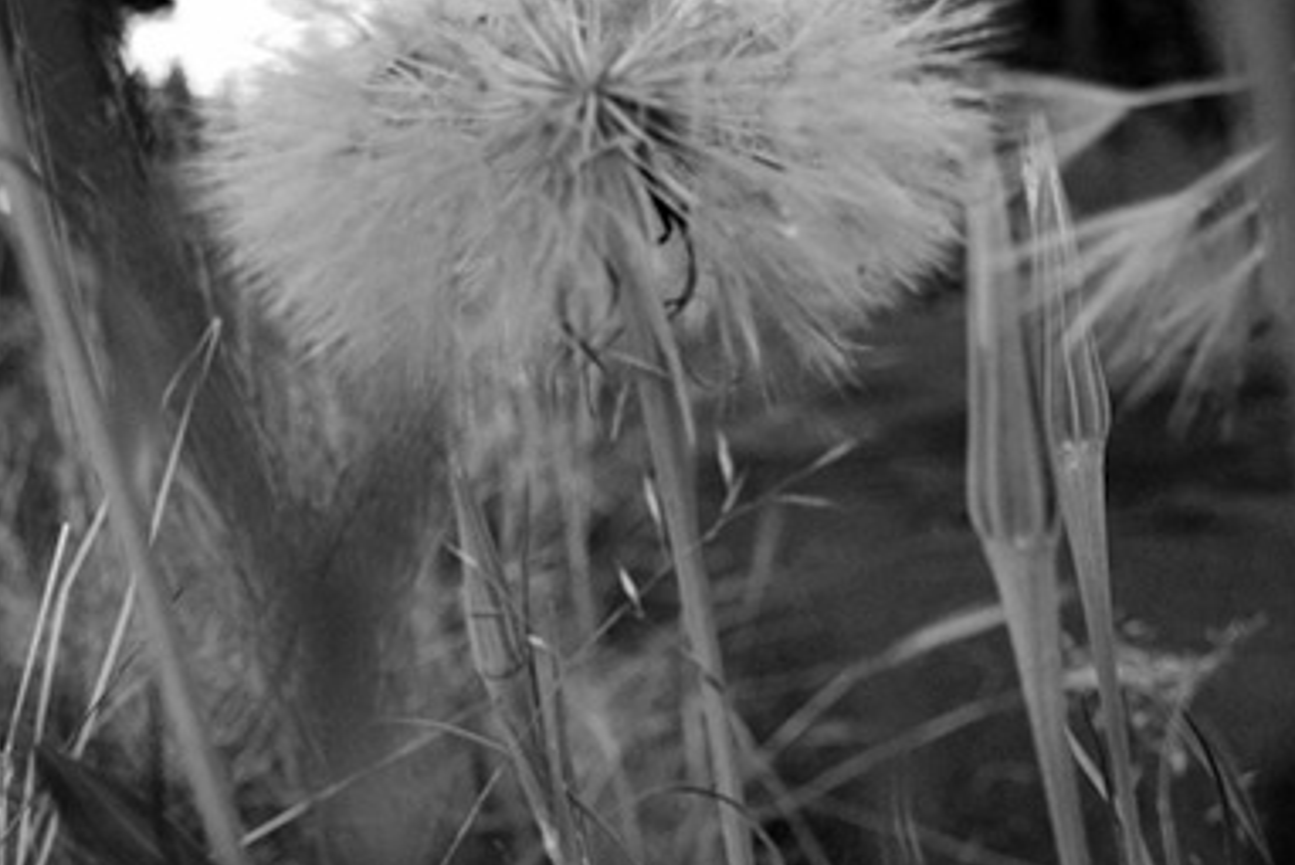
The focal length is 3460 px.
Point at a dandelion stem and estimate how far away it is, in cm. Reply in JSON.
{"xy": [706, 659], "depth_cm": 38.1}
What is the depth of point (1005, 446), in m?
0.343
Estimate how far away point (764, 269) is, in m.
0.423
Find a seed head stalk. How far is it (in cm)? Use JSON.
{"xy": [1039, 639], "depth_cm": 34.8}
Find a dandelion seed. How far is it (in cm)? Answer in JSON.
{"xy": [598, 137], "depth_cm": 41.0}
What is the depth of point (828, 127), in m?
0.412
